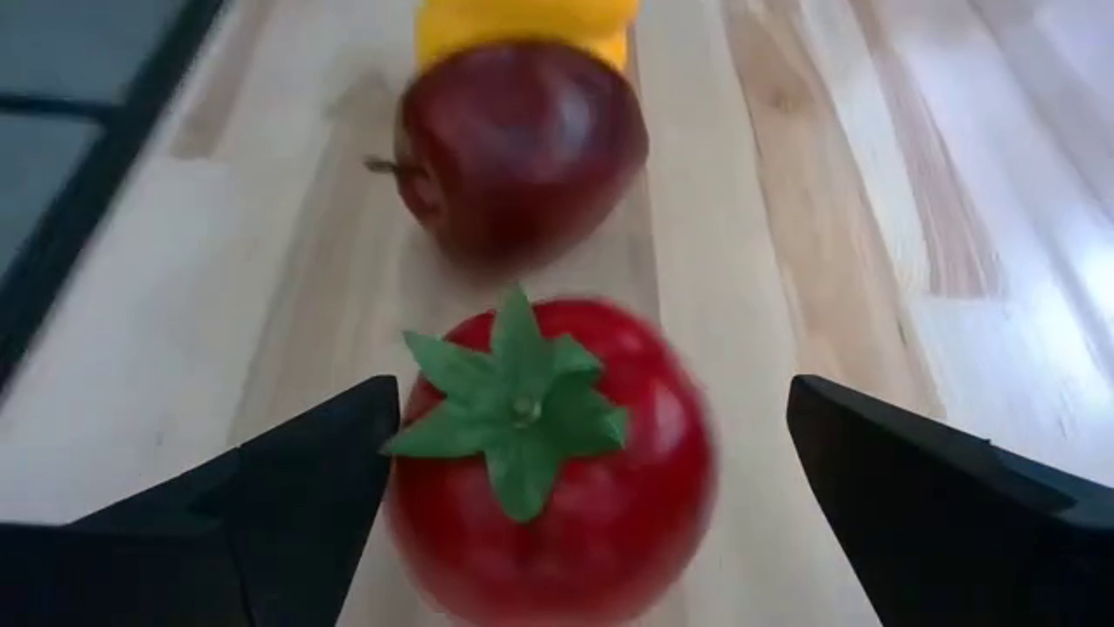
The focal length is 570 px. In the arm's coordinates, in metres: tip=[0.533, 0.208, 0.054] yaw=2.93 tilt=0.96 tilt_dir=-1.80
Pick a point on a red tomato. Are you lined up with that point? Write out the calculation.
Red tomato: at (578, 568)
Spot straight below the gripper: (606, 405)
Offset right in the picture ≈ -0.007 m
Offset up in the picture ≈ -0.030 m
Picture right, in the arm's axes = (cos(yaw), sin(yaw)) = (cos(2.93), sin(2.93)) = (-0.978, 0.210)
Picture up, in the arm's axes = (-sin(yaw), cos(yaw)) = (-0.210, -0.978)
Move = offset right × picture right + offset up × picture up = -0.007 × (-0.978, 0.210) + (-0.030) × (-0.210, -0.978) = (0.013, 0.028) m
Goal = tip + move = (0.533, 0.208) + (0.013, 0.028) = (0.546, 0.236) m
Length of the move = √(0.013² + 0.028²) = 0.031 m
Lined up (within 0.02 m)? 0.031 ≥ 0.02, so no
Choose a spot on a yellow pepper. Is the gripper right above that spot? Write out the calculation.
Yellow pepper: at (601, 32)
Spot straight below the gripper: (606, 405)
Offset right in the picture ≈ 0.006 m
Offset up in the picture ≈ 0.142 m
Picture right, in the arm's axes = (cos(yaw), sin(yaw)) = (cos(2.93), sin(2.93)) = (-0.978, 0.210)
Picture up, in the arm's axes = (-sin(yaw), cos(yaw)) = (-0.210, -0.978)
Move = offset right × picture right + offset up × picture up = 0.006 × (-0.978, 0.210) + 0.142 × (-0.210, -0.978) = (-0.036, -0.138) m
Goal = tip + move = (0.533, 0.208) + (-0.036, -0.138) = (0.497, 0.070) m
Length of the move = √((-0.036)² + (-0.138)²) = 0.143 m
Lined up (within 0.02 m)? 0.143 ≥ 0.02, so no
